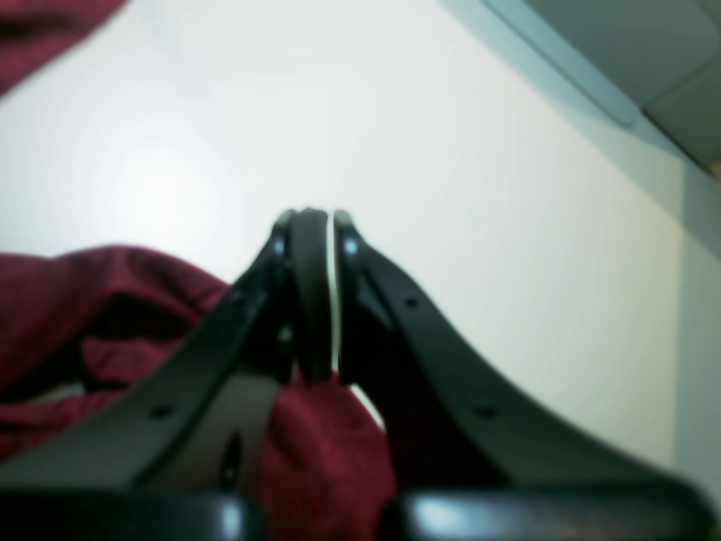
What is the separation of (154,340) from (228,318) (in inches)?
3.79

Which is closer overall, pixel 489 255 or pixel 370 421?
pixel 370 421

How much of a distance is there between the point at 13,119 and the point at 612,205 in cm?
42.0

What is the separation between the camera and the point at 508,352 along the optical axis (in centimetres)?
25.1

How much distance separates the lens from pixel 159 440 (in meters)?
0.050

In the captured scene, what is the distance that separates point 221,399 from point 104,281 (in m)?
0.117

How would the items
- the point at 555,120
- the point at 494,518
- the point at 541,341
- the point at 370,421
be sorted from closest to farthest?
1. the point at 494,518
2. the point at 370,421
3. the point at 541,341
4. the point at 555,120

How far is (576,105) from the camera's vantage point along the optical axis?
42.2 centimetres

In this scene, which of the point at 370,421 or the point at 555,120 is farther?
the point at 555,120

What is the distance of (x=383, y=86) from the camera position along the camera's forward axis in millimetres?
295

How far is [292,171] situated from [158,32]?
0.355ft

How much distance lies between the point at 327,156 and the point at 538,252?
16.3 centimetres

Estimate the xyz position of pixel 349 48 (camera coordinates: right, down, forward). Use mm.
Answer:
(-8, -159, 294)

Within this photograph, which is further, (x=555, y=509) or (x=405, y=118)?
(x=405, y=118)

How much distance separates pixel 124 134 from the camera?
7.43 inches

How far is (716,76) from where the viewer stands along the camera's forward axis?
452 mm

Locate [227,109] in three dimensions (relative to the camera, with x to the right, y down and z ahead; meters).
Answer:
(-0.074, -0.089, 0.223)

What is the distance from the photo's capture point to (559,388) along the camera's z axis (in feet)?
0.847

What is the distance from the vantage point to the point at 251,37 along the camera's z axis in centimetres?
25.3

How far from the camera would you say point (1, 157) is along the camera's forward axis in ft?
0.522

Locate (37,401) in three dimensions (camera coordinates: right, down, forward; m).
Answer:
(-0.111, 0.045, 0.132)

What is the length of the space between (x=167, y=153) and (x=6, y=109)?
6.8cm

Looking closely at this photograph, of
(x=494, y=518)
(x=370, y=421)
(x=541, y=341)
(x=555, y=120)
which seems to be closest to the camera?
(x=494, y=518)
